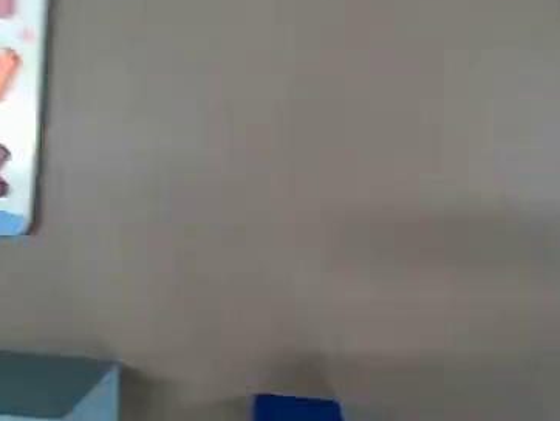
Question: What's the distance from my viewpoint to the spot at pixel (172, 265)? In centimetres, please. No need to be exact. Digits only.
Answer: 31

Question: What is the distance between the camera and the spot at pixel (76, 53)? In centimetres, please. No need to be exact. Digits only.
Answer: 30

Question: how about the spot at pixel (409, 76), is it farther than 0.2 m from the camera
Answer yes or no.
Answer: yes

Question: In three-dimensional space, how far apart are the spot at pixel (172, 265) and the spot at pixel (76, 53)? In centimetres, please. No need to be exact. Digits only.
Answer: 11

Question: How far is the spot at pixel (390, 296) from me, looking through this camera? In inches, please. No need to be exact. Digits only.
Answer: 12

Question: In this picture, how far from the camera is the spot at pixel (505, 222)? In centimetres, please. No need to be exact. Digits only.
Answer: 30

